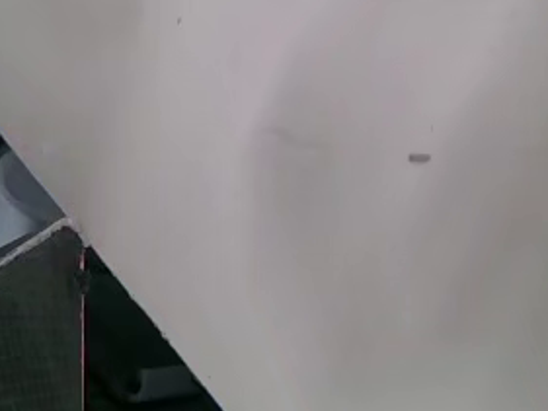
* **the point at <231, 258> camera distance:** 171 mm
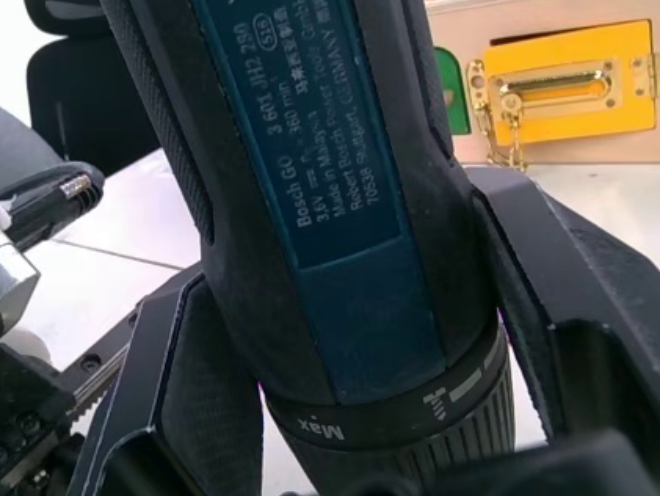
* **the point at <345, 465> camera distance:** 88 mm
